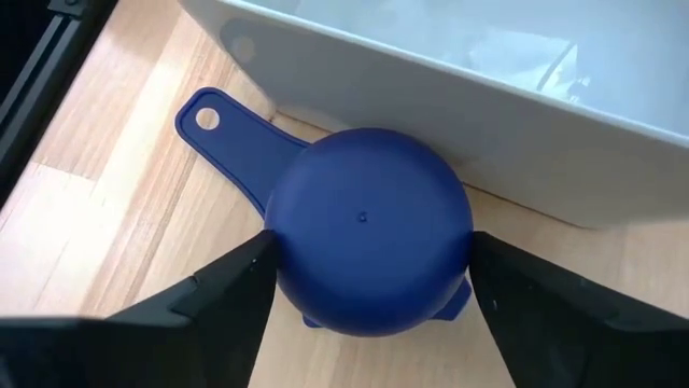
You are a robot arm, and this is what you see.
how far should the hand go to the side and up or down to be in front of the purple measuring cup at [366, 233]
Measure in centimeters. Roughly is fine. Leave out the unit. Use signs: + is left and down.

(0, -1)

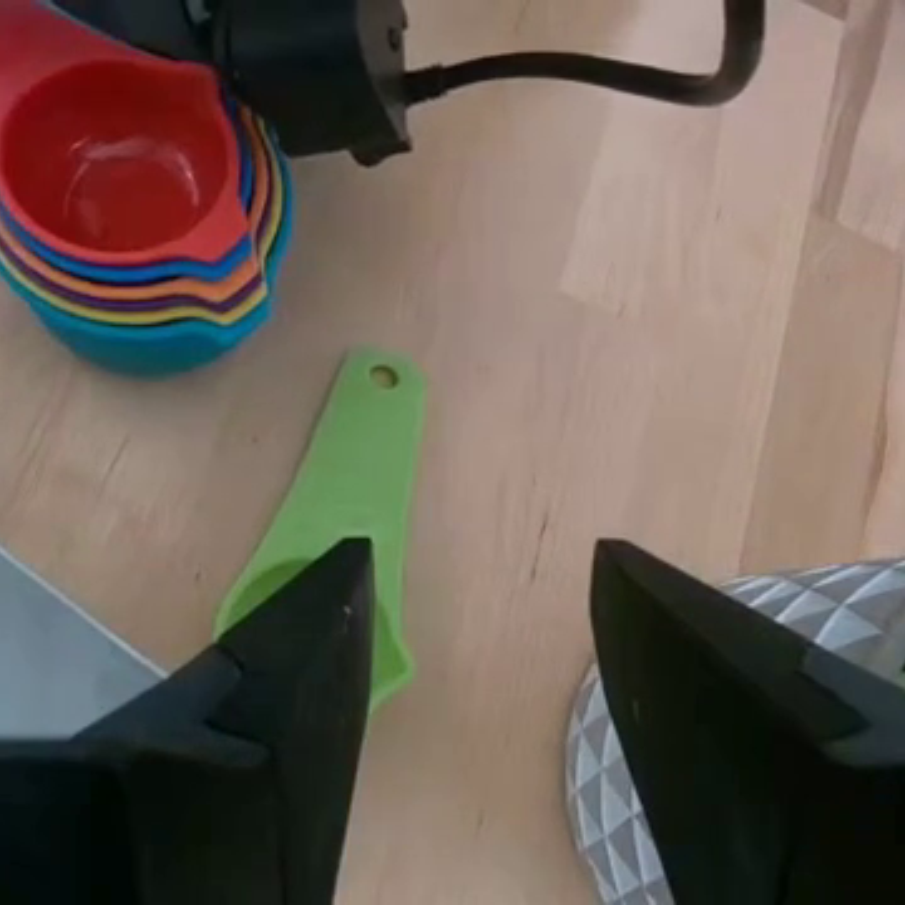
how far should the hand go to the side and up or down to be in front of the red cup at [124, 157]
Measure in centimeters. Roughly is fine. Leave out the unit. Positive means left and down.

(9, -5)

